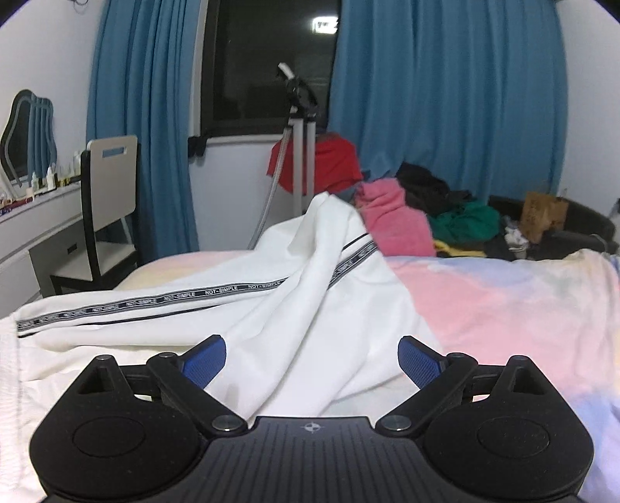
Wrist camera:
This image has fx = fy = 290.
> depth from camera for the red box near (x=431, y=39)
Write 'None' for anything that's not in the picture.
None
> How long would a straight line from the surface at (x=135, y=72) to the surface at (x=103, y=96) be?
That's roughly 0.28 m.
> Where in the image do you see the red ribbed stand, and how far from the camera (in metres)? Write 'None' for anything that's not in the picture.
None
